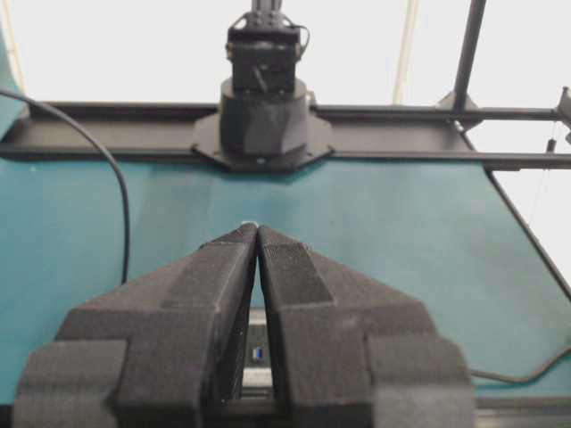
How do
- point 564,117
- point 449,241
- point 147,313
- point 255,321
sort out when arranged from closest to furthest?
point 147,313 → point 255,321 → point 449,241 → point 564,117

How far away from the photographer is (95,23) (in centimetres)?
112.6

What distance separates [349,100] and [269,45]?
0.54 metres

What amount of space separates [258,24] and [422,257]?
1.097 ft

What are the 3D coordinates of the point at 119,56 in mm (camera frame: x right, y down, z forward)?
(-319, -317, 1165)

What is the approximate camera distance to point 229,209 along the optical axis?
674mm

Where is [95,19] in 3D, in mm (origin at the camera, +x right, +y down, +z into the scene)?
(-357, -380, 1122)

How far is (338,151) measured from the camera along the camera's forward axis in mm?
799

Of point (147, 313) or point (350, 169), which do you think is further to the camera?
point (350, 169)

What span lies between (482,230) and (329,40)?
2.039ft

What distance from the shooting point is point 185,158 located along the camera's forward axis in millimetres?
773

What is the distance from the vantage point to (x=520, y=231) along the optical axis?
2.132 ft

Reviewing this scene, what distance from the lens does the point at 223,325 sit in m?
0.07

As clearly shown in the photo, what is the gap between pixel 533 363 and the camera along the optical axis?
0.48 meters

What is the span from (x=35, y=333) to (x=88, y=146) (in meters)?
0.36

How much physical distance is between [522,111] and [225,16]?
1.903 feet

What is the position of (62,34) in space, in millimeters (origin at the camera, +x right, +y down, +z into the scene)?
(-430, -356, 1142)

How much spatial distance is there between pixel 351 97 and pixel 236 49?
567mm

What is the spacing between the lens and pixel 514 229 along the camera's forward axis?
65.0 centimetres

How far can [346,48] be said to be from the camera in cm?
114.2

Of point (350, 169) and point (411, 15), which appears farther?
point (411, 15)

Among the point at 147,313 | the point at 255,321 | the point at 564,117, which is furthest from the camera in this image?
the point at 564,117

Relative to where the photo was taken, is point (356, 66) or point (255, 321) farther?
point (356, 66)
